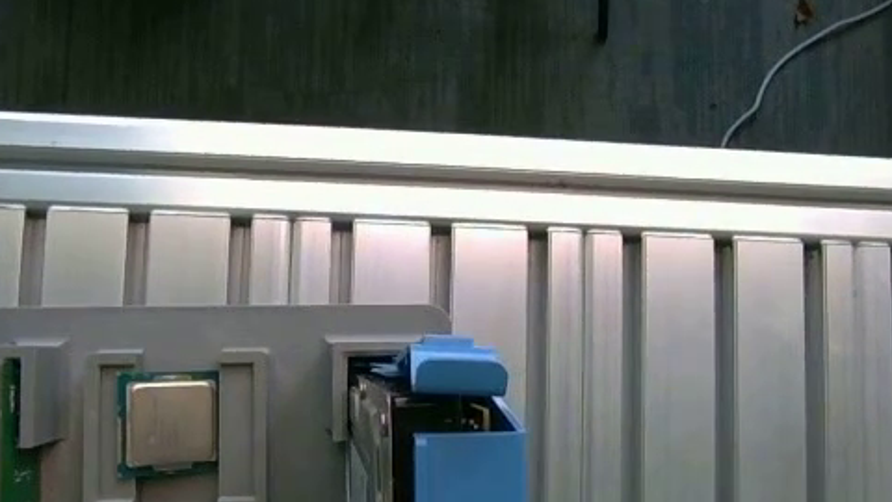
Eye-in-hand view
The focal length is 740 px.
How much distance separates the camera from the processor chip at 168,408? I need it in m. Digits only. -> 0.263
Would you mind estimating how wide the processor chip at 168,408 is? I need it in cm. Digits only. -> 3.3
